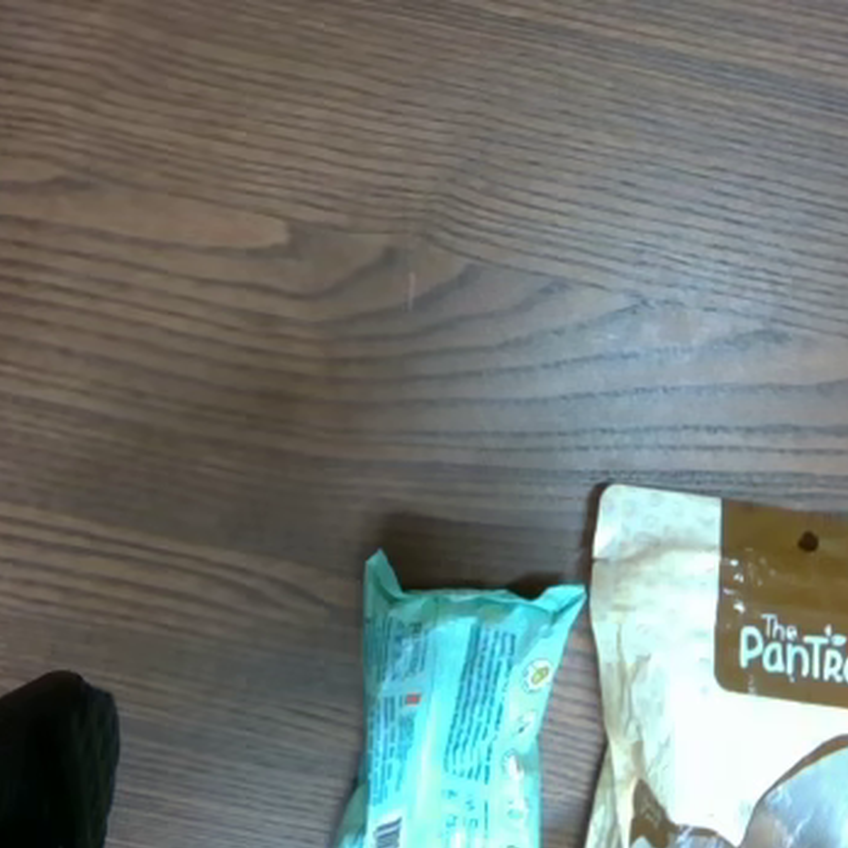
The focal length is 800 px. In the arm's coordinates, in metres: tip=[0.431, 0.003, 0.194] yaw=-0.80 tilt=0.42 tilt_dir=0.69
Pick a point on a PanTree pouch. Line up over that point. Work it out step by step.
PanTree pouch: at (768, 610)
Going straight down, the gripper lands at: (461, 510)
Gap right in the image ≈ 0.107 m
Gap up in the image ≈ -0.031 m
Image right, in the arm's axes = (cos(yaw), sin(yaw)) = (cos(-0.80), sin(-0.80)) = (0.697, -0.717)
Image up, in the arm's axes = (-sin(yaw), cos(yaw)) = (0.717, 0.697)
Move = gap right × image right + gap up × image up = 0.107 × (0.697, -0.717) + (-0.031) × (0.717, 0.697) = (0.052, -0.098) m
Goal = tip + move = (0.431, 0.003) + (0.052, -0.098) = (0.483, -0.095) m
Length of the move = √(0.052² + (-0.098)²) = 0.111 m
Lined up before moving (within 0.02 m)? 0.111 ≥ 0.02, so no
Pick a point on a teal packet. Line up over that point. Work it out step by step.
Teal packet: at (461, 646)
Going straight down, the gripper lands at: (461, 510)
Gap right in the image ≈ 0.000 m
Gap up in the image ≈ -0.042 m
Image right, in the arm's axes = (cos(yaw), sin(yaw)) = (cos(-0.80), sin(-0.80)) = (0.697, -0.717)
Image up, in the arm's axes = (-sin(yaw), cos(yaw)) = (0.717, 0.697)
Move = gap right × image right + gap up × image up = 0.000 × (0.697, -0.717) + (-0.042) × (0.717, 0.697) = (-0.030, -0.029) m
Goal = tip + move = (0.431, 0.003) + (-0.030, -0.029) = (0.401, -0.026) m
Length of the move = √((-0.030)² + (-0.029)²) = 0.042 m
Lined up before moving (within 0.02 m)? 0.042 ≥ 0.02, so no
